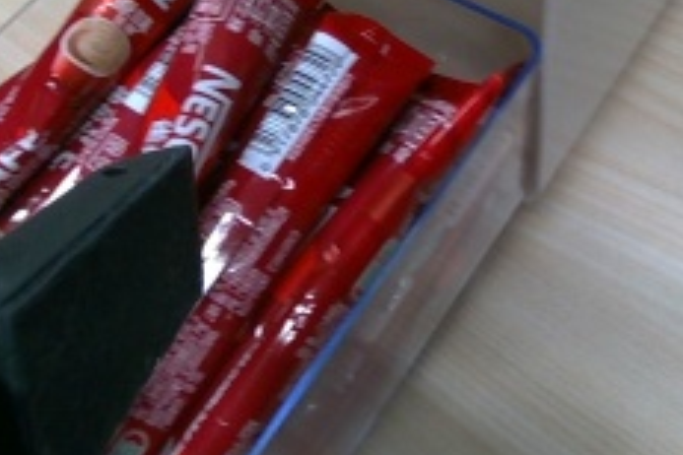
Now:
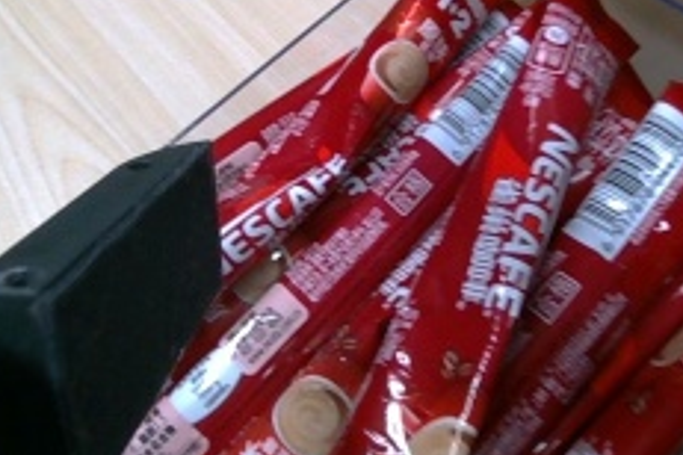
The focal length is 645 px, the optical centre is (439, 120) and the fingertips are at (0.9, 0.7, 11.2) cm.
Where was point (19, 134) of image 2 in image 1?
out of view
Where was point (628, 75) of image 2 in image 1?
[315, 17]
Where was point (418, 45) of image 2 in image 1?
[112, 20]
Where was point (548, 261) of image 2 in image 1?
[218, 190]
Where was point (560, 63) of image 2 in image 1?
[221, 11]
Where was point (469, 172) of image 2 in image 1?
[141, 123]
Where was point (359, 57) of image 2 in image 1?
[55, 39]
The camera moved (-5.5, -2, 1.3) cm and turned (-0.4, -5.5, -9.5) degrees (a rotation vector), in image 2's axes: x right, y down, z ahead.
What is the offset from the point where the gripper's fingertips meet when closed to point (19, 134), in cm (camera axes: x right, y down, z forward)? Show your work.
Same point in image 1: out of view, so can't triangulate
Depth by eye ≈ 23.6 cm
Right of the camera = (x − centre x) × depth / focal length = (19 − 439) × 23.6 / 645 = -15.4 cm
Down from the camera = (y − centre y) × depth / focal length = (134 − 120) × 23.6 / 645 = 0.5 cm
From the fingertips = (right, down, depth) − fingertips = (-15.4, 0.5, 23.6) − (0.9, 0.7, 11.2) = (-16.3, -0.2, 12.4) cm
Between the fingers? no
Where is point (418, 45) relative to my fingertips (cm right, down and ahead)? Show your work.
Same point in image 1: (112, 20)
Lens distortion: small
Without the rotation = (112, 20) rotated by (0.4, 5.5, 9.5) degrees = (206, -26)
Shift in x = 206 − 418 = -212 px
Pixels from centre = 206 − 439 = -233 px
Depth = (focal length × move right − pixels from centre × move ahead) / shift = (645 × (-5.5) − (-233) × 1.3) / (-212) = (-3547.5 − (-302.9)) / (-212) = -3244.6 / (-212) = 15.3 cm
Right of the camera = (x − centre x) × depth / focal length = (418 − 439) × 15.3 / 645 = -0.5 cm
Down from the camera = (y − centre y) × depth / focal length = (45 − 120) × 15.3 / 645 = -1.8 cm
From the fingertips = (right, down, depth) − fingertips = (-0.5, -1.8, 15.3) − (0.9, 0.7, 11.2) = (-1.4, -2.5, 4.1) cm
Between the fingers? no
